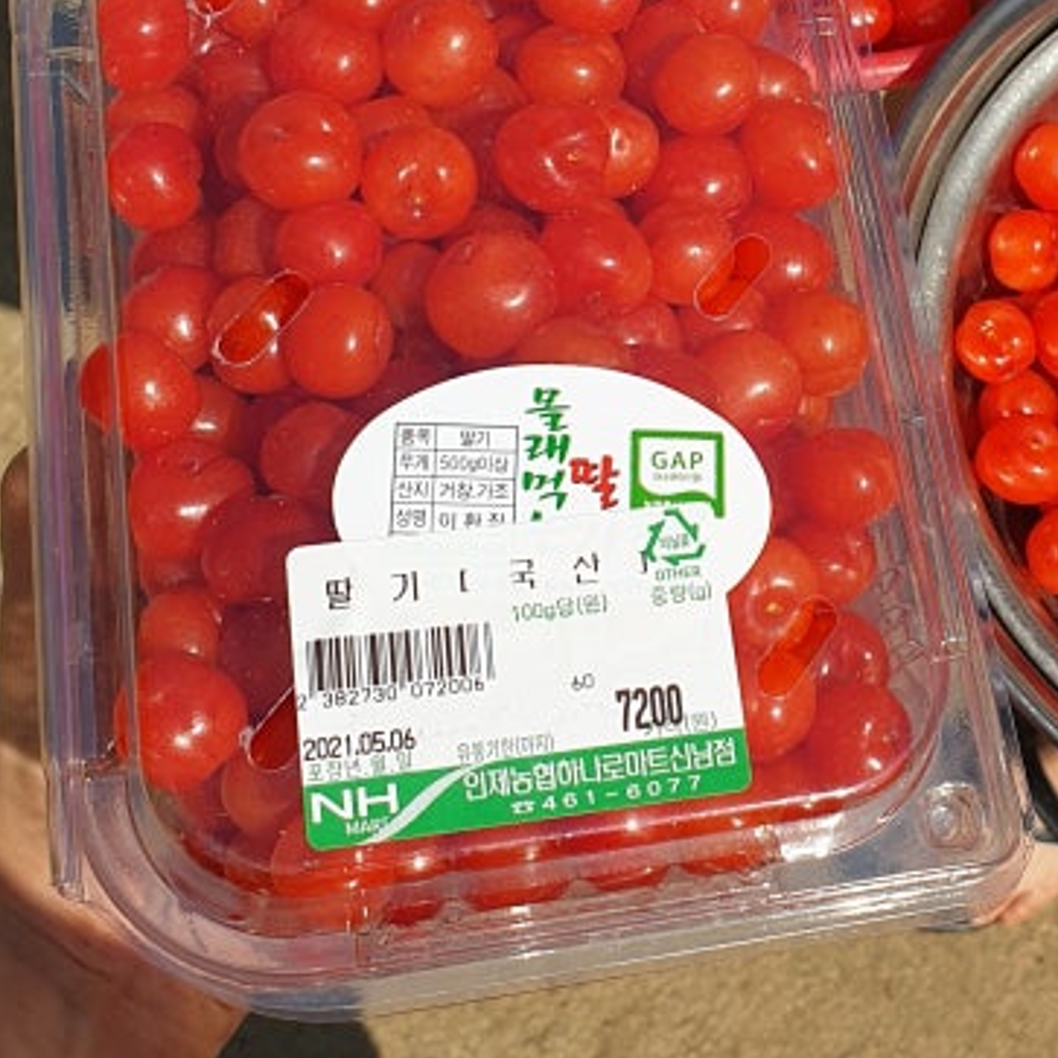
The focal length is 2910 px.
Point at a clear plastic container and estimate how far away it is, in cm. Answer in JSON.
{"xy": [488, 421], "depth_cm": 46.6}
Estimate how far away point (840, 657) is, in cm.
48.5
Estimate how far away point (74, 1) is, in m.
0.520
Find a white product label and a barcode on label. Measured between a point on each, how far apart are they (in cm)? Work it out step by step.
White product label: at (523, 607), depth ≈ 46.3 cm
Barcode on label: at (397, 657), depth ≈ 45.5 cm
Offset across the image ≈ 2.0 cm
Depth offset = 46.3 − 45.5 = 0.8 cm
Straight-line distance = √(offset across the image² + depth offset²) = √(2.0² + 0.8²) = 2.2 cm
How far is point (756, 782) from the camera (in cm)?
47.4
